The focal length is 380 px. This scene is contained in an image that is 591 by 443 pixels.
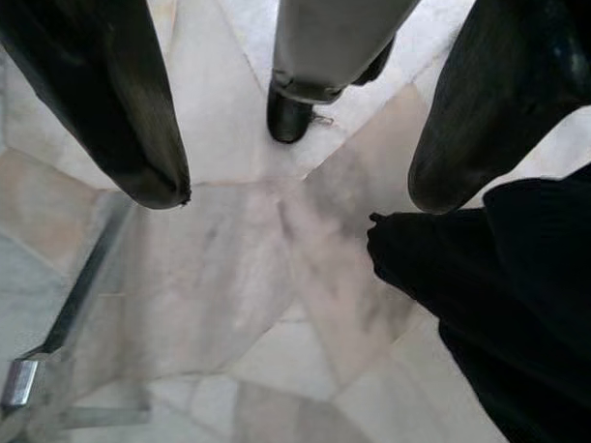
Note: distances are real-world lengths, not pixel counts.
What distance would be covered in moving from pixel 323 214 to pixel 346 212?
0.130ft

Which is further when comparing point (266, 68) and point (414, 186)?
point (266, 68)

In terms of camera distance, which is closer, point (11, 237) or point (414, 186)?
point (414, 186)

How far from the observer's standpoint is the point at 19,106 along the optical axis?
59.6 cm

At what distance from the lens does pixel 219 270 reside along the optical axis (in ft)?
2.125

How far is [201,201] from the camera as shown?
631 millimetres

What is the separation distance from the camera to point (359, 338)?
26.82 inches

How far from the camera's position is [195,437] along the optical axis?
2.230ft

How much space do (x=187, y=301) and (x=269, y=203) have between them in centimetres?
21.7

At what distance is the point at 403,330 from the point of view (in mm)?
688

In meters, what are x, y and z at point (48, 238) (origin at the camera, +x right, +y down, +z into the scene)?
(-0.396, 0.027, 0.610)

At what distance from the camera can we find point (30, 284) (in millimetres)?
613

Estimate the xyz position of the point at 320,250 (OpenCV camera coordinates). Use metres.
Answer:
(0.043, 0.049, 0.656)

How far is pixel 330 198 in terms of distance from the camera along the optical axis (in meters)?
0.646

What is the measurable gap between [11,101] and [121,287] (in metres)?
0.337

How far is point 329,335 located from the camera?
26.65 inches

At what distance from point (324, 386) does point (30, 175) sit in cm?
60.8

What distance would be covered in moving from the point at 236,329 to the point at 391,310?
27.5cm

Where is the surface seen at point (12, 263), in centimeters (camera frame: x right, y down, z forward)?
(-45.6, 6.8, 60.9)

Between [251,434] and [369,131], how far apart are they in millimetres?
577
